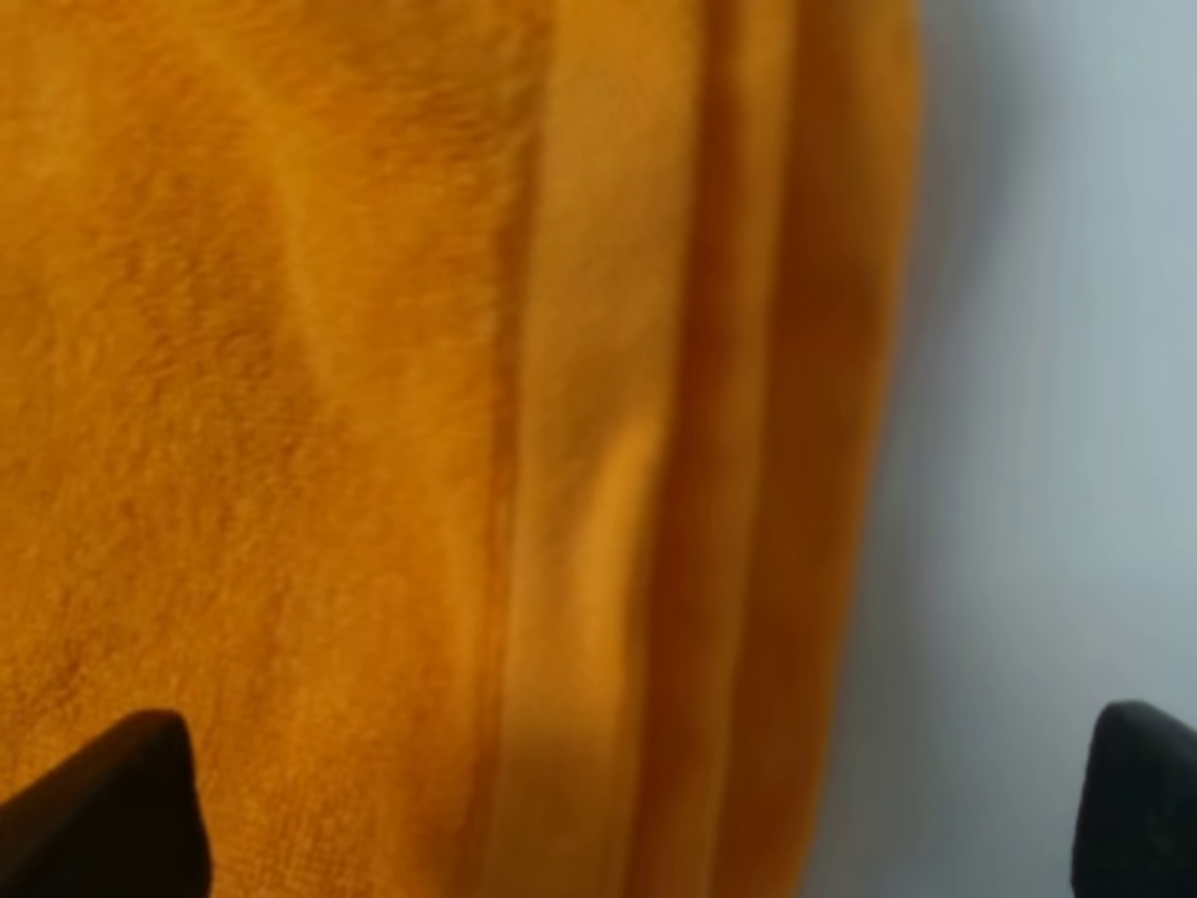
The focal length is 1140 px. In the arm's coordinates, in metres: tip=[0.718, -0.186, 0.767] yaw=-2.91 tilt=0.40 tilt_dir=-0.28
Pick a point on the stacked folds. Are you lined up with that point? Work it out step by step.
Stacked folds: pixel (618, 468)
Going straight down, the gripper lands at: (653, 696)
Gap right in the picture: about -0.005 m
Gap up in the picture: about 0.026 m
Picture right, in the arm's axes = (cos(yaw), sin(yaw)) = (cos(-2.91), sin(-2.91)) = (-0.973, -0.230)
Picture up, in the arm's axes = (-sin(yaw), cos(yaw)) = (0.230, -0.973)
Move = gap right * picture right + gap up * picture up = -0.005 * (-0.973, -0.230) + 0.026 * (0.230, -0.973) = (0.011, -0.024) m
Target = tip + move = (0.718, -0.186) + (0.011, -0.024) = (0.729, -0.210) m
Distance to move = sqrt(0.011^2 + (-0.024)^2) = 0.026 m
Lined up (within 0.02 m)? 0.026 >= 0.02, so no
